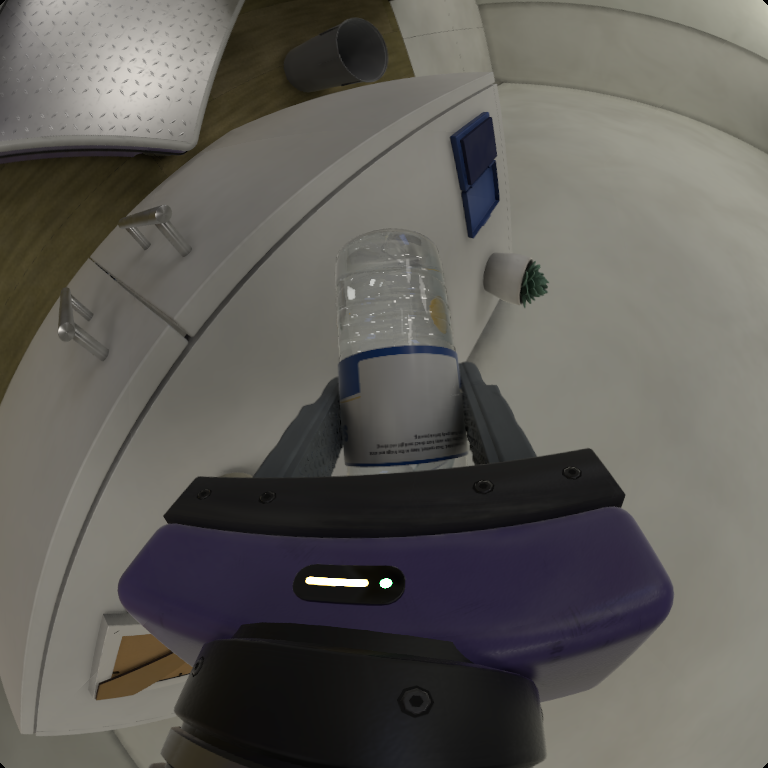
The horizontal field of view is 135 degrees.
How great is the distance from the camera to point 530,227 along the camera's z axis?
27.92 inches

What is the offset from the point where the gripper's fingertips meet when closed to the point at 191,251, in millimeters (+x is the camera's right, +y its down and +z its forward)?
(-147, -96, 2)

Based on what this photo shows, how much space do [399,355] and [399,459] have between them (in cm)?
4.3

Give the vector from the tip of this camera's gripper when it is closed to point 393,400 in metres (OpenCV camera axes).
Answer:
(-0.007, 0.004, -0.053)

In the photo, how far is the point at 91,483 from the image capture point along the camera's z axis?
0.126 meters

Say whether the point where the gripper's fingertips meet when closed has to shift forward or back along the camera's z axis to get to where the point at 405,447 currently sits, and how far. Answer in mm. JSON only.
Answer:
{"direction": "back", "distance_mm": 57}

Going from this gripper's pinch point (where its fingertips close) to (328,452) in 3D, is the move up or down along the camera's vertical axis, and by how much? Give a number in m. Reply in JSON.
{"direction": "down", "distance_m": 0.027}

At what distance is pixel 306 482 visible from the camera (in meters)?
0.077

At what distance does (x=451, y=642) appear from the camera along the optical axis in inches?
1.34

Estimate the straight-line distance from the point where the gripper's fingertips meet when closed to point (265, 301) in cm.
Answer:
10.3

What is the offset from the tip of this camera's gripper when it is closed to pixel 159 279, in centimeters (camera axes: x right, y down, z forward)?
(-17.2, -7.8, 0.1)

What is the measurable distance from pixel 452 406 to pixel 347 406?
0.047m

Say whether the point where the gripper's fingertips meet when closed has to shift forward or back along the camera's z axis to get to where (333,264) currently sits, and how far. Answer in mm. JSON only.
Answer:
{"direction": "forward", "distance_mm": 42}

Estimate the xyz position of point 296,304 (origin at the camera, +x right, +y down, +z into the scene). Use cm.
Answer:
(-6.0, -5.5, 21.4)

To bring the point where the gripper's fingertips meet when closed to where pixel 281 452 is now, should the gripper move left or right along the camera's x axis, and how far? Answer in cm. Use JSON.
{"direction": "left", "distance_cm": 4.9}

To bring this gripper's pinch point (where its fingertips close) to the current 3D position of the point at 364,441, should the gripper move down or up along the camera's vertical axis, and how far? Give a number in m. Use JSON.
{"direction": "down", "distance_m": 0.021}

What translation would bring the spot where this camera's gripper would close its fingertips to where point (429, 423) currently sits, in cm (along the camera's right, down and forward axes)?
(0.7, 1.3, -5.4)

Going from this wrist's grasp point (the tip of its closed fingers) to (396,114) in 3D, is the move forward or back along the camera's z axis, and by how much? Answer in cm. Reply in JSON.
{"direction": "forward", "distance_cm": 3.8}

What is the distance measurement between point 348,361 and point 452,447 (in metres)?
0.060

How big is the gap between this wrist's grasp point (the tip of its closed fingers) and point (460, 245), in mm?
281
